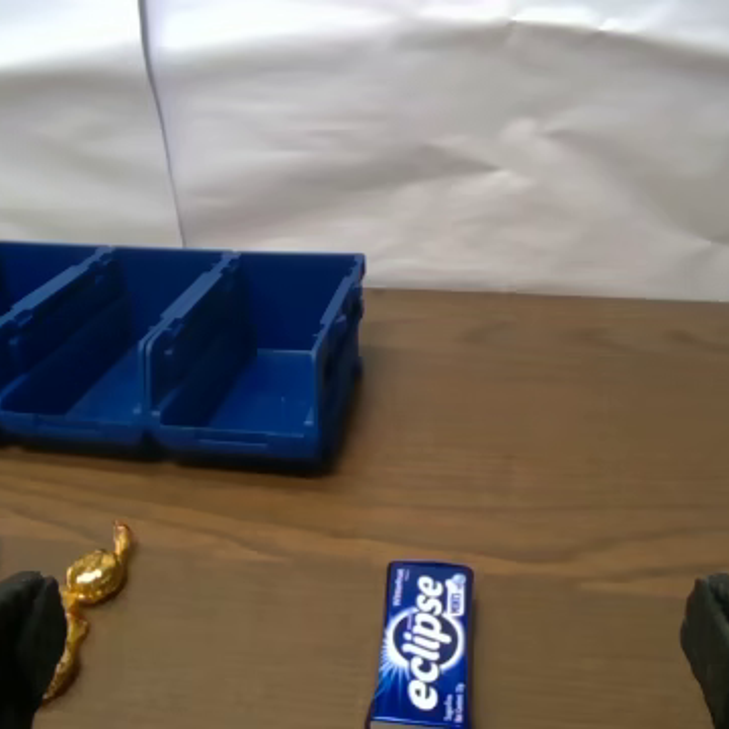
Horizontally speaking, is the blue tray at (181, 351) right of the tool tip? no
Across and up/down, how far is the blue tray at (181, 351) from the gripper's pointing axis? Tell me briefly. Shift 0.126 metres left and 0.104 metres down.
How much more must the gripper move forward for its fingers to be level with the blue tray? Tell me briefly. 0.279 metres or so.
